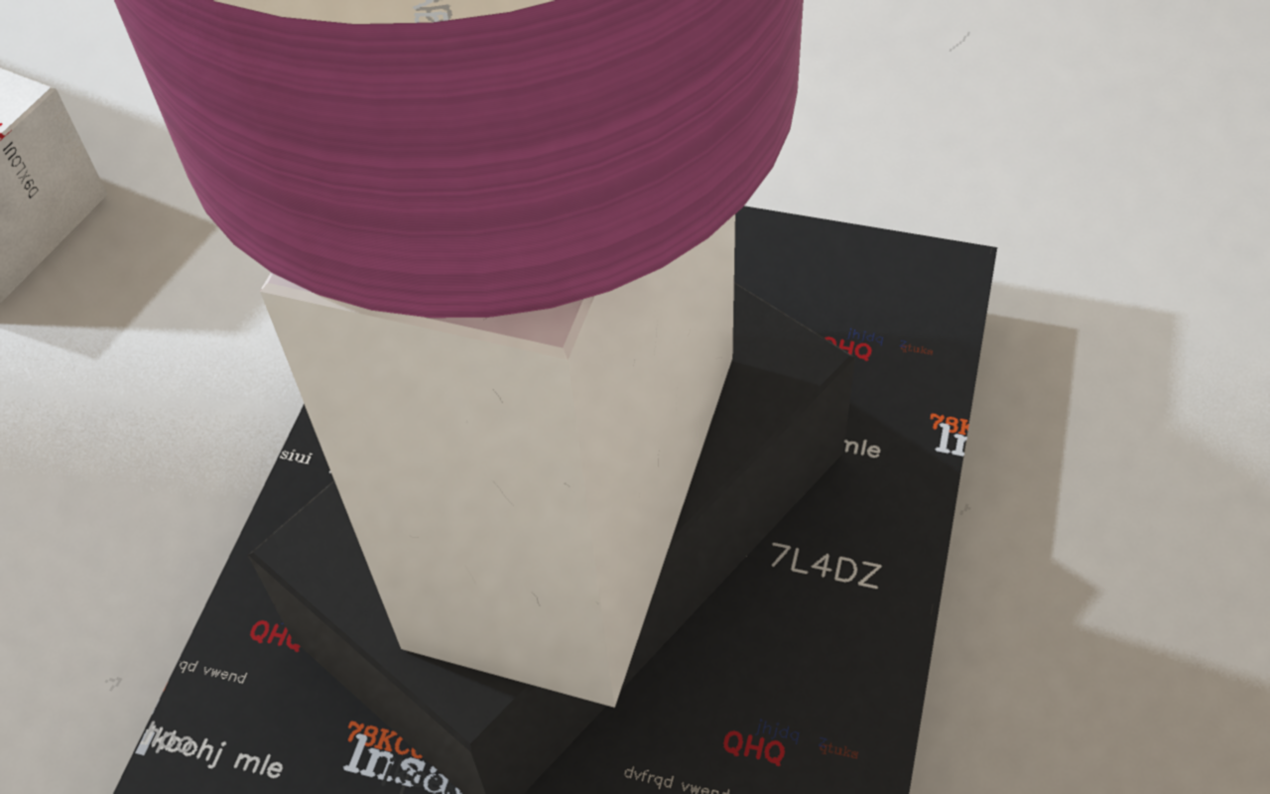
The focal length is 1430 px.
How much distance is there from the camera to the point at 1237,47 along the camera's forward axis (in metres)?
0.388

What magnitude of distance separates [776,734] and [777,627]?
0.84 inches

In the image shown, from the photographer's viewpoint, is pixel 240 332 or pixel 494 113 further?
pixel 240 332

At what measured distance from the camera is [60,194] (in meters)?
0.357

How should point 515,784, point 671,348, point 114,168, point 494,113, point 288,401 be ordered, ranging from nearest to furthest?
point 494,113 < point 671,348 < point 515,784 < point 288,401 < point 114,168

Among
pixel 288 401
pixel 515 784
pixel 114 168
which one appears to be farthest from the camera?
pixel 114 168

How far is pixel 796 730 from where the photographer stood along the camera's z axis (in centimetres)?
25.7

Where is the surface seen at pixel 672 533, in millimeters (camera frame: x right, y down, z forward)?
(6, 23, 241)

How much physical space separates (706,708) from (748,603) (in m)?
0.023

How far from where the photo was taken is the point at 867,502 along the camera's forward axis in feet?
0.933

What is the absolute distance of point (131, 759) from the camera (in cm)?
26.0

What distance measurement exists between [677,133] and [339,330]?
45mm

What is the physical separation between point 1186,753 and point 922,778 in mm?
51

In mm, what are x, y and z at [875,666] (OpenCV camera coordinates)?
(44, 50, 264)

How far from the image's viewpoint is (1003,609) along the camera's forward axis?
293mm

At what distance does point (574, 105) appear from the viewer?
134 millimetres

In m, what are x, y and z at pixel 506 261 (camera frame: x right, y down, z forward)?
(-0.013, -0.014, 0.148)

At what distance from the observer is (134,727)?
286mm

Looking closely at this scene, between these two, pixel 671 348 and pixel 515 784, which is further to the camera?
pixel 515 784

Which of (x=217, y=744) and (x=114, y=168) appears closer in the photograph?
(x=217, y=744)

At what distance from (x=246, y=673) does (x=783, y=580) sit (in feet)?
0.337

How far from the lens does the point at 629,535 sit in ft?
0.675

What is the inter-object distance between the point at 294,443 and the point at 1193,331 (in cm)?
20.5
